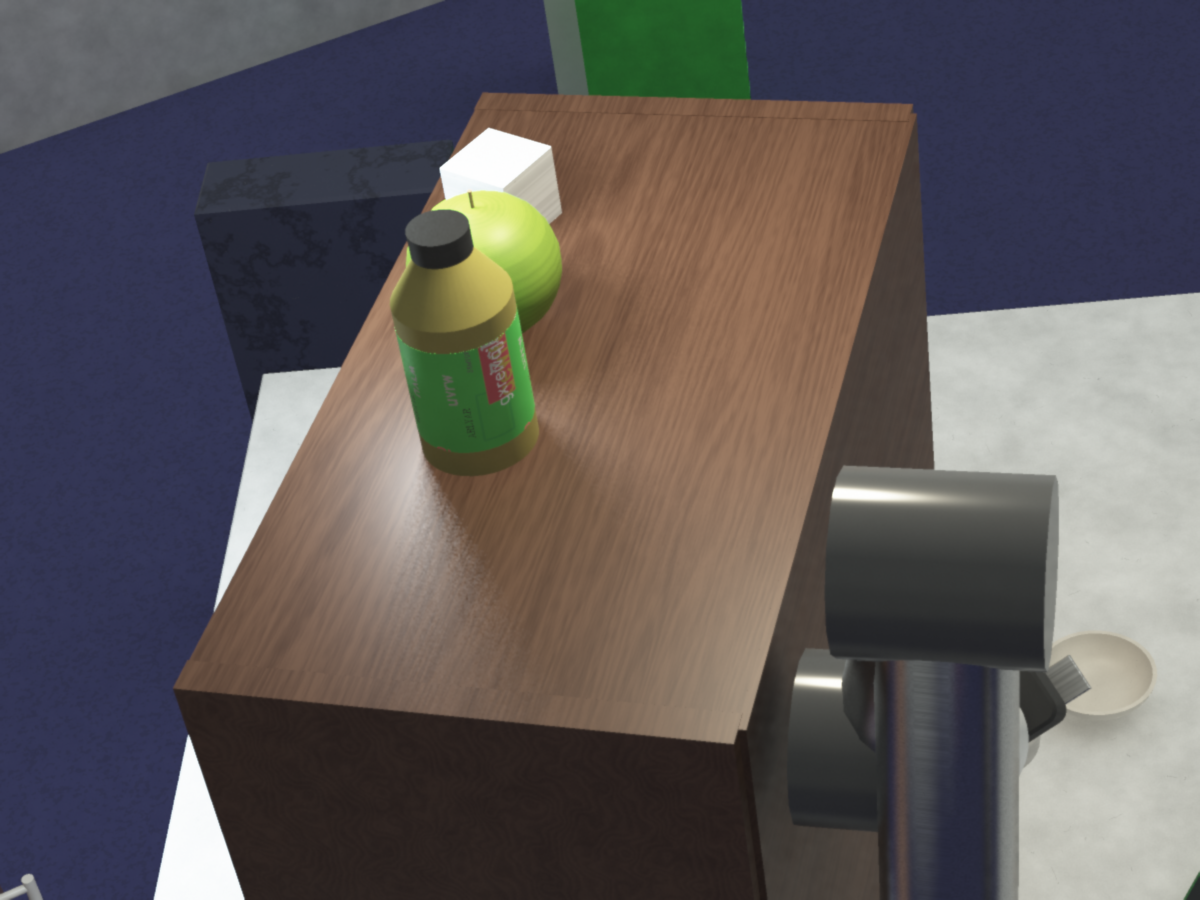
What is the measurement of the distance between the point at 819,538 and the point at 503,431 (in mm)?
160

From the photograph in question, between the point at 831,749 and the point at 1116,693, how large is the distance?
70.5 centimetres

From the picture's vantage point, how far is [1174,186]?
368.5 cm

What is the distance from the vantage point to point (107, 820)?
9.698ft

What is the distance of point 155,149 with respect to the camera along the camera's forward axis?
4.141 m

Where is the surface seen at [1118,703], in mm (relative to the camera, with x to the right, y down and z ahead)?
(359, 175, 1685)

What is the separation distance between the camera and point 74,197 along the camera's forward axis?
4.056 meters

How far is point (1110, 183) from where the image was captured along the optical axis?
3712 mm

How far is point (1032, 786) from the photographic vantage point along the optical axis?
64.68 inches

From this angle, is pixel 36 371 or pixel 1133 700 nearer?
pixel 1133 700

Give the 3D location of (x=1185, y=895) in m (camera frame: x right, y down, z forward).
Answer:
(0.373, 0.283, 1.549)

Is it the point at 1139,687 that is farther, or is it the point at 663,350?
the point at 1139,687

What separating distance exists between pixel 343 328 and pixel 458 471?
1.711m

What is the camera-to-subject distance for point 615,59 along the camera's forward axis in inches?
146.78

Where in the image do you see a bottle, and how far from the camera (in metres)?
[462, 350], 1.133 metres

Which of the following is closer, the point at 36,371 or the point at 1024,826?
the point at 1024,826

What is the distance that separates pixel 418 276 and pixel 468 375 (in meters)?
0.053

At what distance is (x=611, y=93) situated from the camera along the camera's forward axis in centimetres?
376.7
